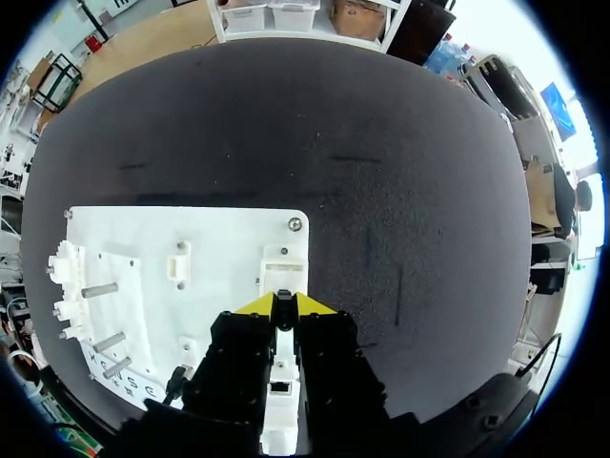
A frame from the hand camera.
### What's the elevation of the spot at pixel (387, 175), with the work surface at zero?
0.0 cm

